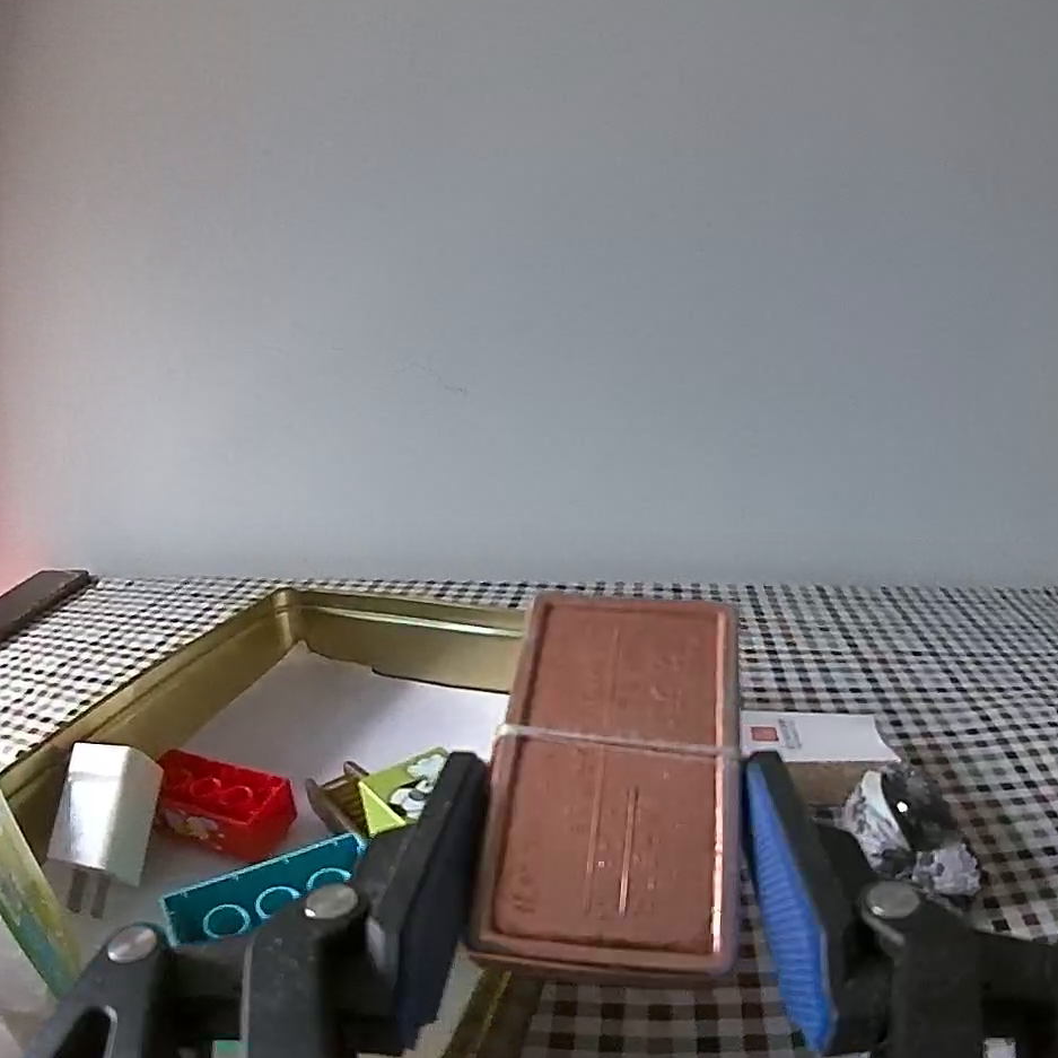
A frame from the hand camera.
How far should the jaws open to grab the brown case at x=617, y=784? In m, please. 0.041 metres
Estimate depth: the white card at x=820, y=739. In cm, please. 26.9 centimetres
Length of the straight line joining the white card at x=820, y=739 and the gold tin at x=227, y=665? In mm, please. 276 millimetres
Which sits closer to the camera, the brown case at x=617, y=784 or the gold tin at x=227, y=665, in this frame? The brown case
